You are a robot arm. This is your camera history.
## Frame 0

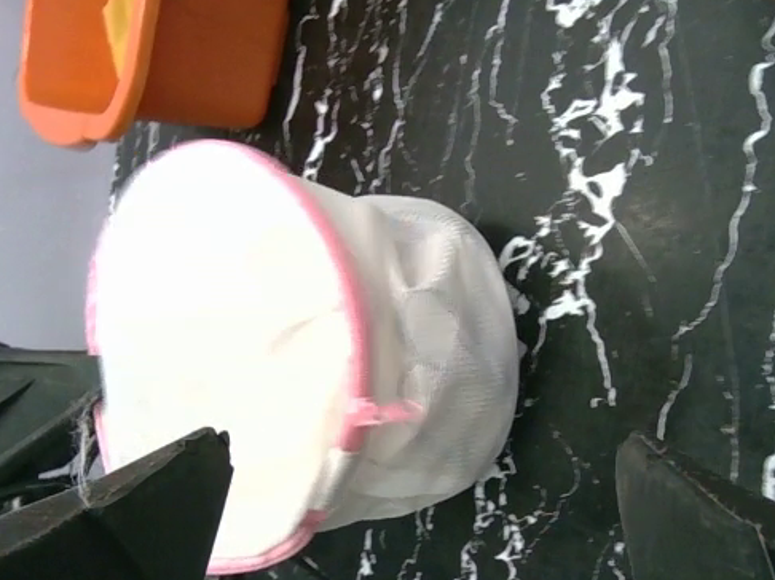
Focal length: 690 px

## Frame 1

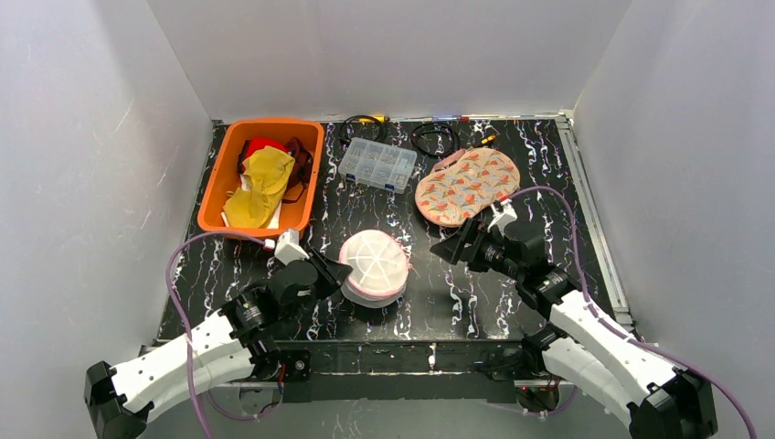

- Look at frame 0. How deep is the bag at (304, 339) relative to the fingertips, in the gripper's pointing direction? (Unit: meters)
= 0.069
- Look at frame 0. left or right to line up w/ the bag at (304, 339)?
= left
